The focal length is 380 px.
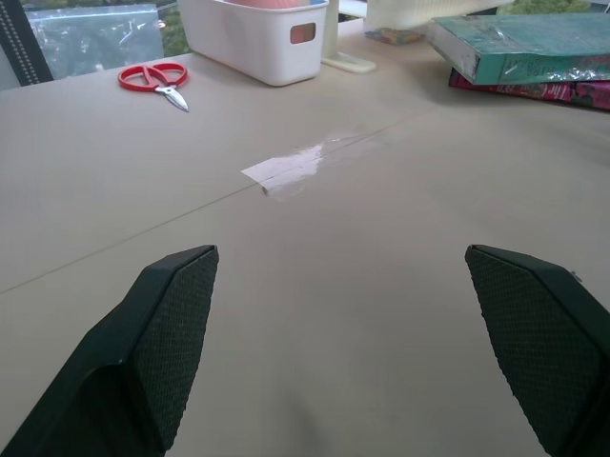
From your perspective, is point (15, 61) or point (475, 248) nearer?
point (475, 248)

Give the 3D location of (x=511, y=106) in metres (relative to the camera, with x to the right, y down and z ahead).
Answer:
(0.226, -0.137, 0.411)

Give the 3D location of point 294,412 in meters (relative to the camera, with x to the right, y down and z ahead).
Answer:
(-0.005, 0.076, 0.155)

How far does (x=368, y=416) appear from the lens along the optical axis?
0.15m

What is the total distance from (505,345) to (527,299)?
0.53 inches

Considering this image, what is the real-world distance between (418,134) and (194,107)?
9.43 inches

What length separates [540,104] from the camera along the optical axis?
1.362 ft

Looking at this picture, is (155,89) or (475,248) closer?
(475,248)

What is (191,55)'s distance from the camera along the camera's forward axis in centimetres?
54.5

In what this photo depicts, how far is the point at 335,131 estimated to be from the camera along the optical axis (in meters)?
0.36

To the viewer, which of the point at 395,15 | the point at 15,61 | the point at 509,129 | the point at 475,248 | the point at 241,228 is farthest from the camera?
the point at 15,61

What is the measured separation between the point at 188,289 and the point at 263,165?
0.814ft

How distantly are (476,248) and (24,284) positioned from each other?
0.25 m

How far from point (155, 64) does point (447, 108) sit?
14.87 inches

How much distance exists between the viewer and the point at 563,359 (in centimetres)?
6.4

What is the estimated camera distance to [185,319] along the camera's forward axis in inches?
3.03

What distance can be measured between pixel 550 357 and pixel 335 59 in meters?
0.53

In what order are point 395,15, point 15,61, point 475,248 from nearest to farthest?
1. point 475,248
2. point 395,15
3. point 15,61

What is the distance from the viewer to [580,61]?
0.38 m

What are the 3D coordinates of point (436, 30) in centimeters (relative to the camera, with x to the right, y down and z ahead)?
(16.6, -25.6, 47.5)

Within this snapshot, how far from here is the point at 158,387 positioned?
64mm

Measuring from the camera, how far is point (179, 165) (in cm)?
31.9

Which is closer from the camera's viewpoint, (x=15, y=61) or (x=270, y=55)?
(x=270, y=55)
